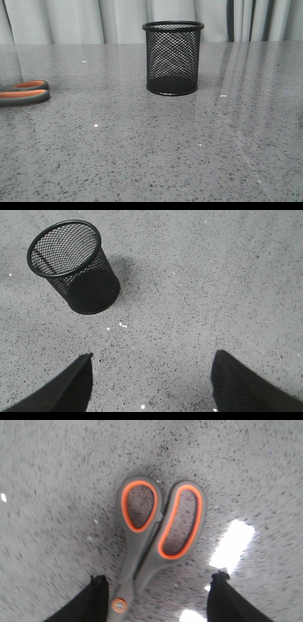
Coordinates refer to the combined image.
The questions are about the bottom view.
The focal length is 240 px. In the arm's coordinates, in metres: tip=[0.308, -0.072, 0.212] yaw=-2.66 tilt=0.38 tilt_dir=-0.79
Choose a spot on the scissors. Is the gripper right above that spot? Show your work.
Scissors: at (154, 532)
Spot straight below the gripper: (168, 564)
Offset right in the image ≈ -0.013 m
Offset up in the image ≈ 0.027 m
Image right, in the arm's axes = (cos(yaw), sin(yaw)) = (cos(-2.66), sin(-2.66)) = (-0.886, -0.463)
Image up, in the arm's axes = (-sin(yaw), cos(yaw)) = (0.463, -0.886)
Move = offset right × image right + offset up × image up = -0.013 × (-0.886, -0.463) + 0.027 × (0.463, -0.886) = (0.024, -0.018) m
New position = tip + move = (0.308, -0.072) + (0.024, -0.018) = (0.332, -0.090) m
Distance to move = √(0.024² + (-0.018)²) = 0.030 m
Lined up (within 0.02 m)? 0.030 ≥ 0.02, so no
